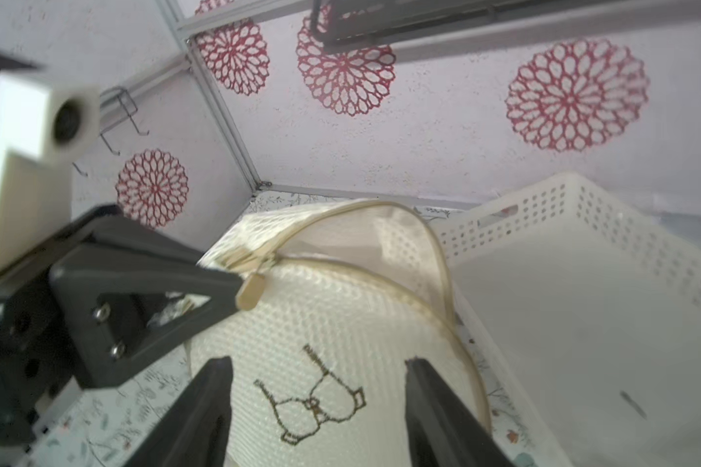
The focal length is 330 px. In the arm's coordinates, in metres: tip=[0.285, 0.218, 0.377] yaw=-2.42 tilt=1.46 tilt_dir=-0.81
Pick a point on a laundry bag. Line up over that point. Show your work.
Laundry bag: at (351, 312)
Spot straight below the gripper: below the picture
Gap right in the picture ≈ 0.003 m
Gap up in the picture ≈ 0.048 m
Picture right, in the arm's axes = (cos(yaw), sin(yaw)) = (cos(-2.42), sin(-2.42)) = (-0.751, -0.661)
Picture up, in the arm's axes = (-sin(yaw), cos(yaw)) = (0.661, -0.751)
Move = gap right * picture right + gap up * picture up = 0.003 * (-0.751, -0.661) + 0.048 * (0.661, -0.751) = (0.029, -0.038) m
New position = tip + move = (0.285, 0.218) + (0.029, -0.038) = (0.314, 0.180) m
Distance to move = sqrt(0.029^2 + (-0.038)^2) = 0.048 m
Lined up already (within 0.02 m)? 0.048 >= 0.02, so no
